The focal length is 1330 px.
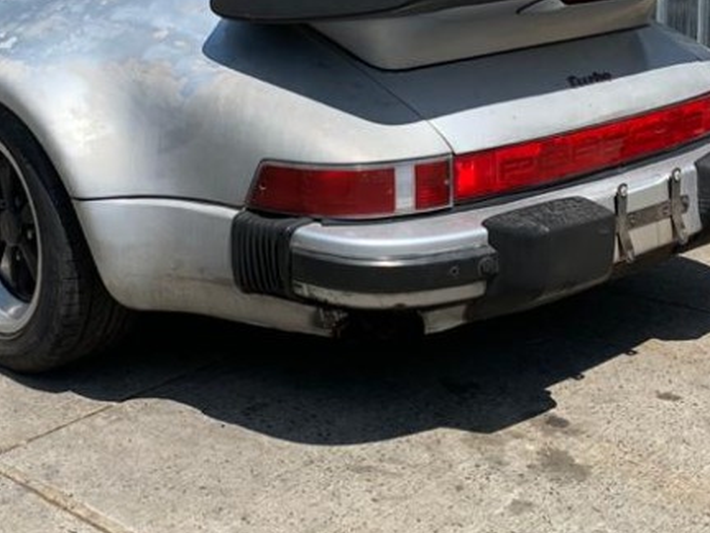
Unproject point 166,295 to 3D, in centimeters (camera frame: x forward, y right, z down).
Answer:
(326, -46, 7)

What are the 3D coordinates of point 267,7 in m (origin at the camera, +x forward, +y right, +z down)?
(2.94, -0.19, -0.58)

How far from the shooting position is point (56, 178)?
3295 mm

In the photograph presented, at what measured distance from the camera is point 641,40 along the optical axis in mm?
3673

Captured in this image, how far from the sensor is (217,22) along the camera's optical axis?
317cm

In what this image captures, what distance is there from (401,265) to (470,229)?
0.66 feet

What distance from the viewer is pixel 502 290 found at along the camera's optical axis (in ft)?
9.92

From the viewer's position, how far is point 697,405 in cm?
355

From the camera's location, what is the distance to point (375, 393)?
3575 mm

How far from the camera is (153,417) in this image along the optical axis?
3451 mm

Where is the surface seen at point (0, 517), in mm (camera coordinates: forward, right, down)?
(2949, -784, 555)

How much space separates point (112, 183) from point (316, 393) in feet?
2.68

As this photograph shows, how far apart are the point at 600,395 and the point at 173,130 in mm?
1335

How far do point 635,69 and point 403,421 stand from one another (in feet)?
3.58

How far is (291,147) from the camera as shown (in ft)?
9.65

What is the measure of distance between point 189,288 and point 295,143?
19.7 inches

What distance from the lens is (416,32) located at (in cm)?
302

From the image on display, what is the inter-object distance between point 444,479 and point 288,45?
1060mm
